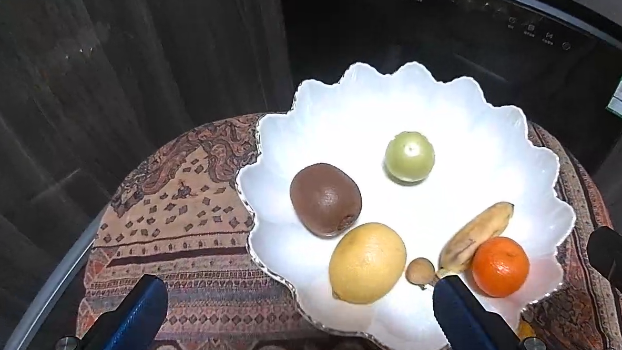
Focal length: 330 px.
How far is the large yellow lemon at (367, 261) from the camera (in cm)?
23.4
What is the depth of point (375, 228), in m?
0.23
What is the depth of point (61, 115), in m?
0.29
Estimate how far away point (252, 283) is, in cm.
26.9
